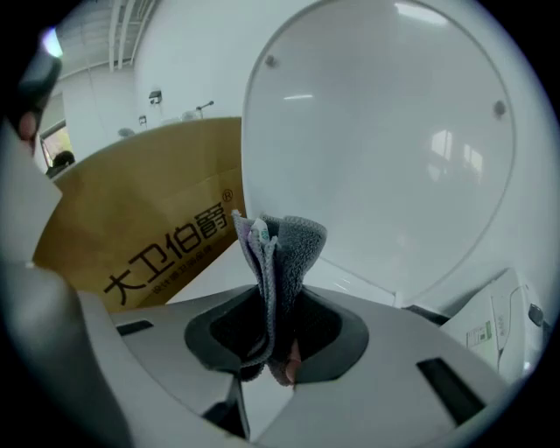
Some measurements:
Seen from the camera, pixel (269, 101) lies at a depth of 6 inches.
A string stretched from pixel (211, 252) to pixel (269, 101) would measure 14 inches.
Measured from the camera, pixel (211, 252) is 13 inches away.
The depth of pixel (188, 180) is 9 inches.
Of pixel (373, 266) and pixel (206, 287), nearest the camera position is pixel (373, 266).
